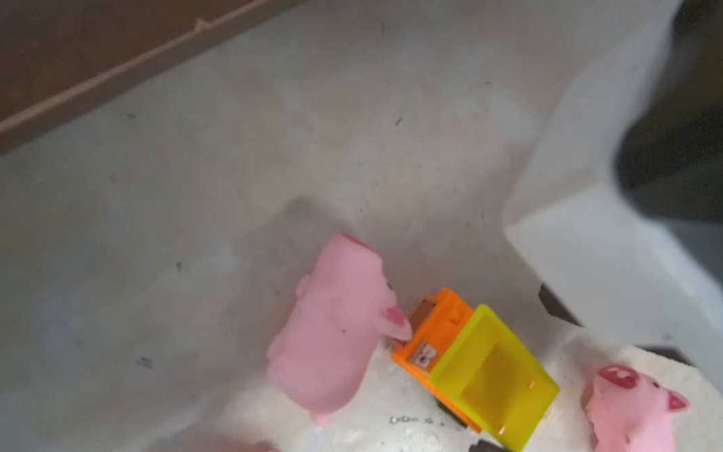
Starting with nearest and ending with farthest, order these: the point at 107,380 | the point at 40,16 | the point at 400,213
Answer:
the point at 40,16
the point at 107,380
the point at 400,213

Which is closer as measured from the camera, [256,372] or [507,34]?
[256,372]

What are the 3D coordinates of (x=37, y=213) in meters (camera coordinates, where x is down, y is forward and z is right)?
(-0.002, 0.130, -0.078)

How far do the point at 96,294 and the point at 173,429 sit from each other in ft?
0.13

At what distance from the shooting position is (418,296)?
155 millimetres

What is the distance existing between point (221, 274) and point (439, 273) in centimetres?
6.9

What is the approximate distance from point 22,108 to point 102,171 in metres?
0.04

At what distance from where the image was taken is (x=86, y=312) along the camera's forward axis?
0.13 meters

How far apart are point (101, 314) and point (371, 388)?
0.254 ft

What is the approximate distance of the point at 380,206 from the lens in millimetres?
152

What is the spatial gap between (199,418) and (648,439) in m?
0.15

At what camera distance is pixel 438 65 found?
6.21 inches

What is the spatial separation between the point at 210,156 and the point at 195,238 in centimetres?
2.2

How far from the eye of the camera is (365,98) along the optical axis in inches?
5.95

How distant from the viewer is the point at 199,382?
0.14m

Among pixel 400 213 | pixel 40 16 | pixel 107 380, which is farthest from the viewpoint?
pixel 400 213

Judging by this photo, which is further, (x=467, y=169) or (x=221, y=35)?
(x=467, y=169)

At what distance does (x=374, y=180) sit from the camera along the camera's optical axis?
0.498ft

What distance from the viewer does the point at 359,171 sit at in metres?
0.15

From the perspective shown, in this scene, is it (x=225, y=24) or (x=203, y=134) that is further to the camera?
(x=203, y=134)

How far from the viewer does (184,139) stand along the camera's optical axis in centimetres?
13.8

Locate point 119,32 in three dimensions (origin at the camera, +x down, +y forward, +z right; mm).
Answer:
(-33, 98, -44)

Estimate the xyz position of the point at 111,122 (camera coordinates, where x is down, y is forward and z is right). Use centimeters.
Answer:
(-2.4, 13.4, -6.2)
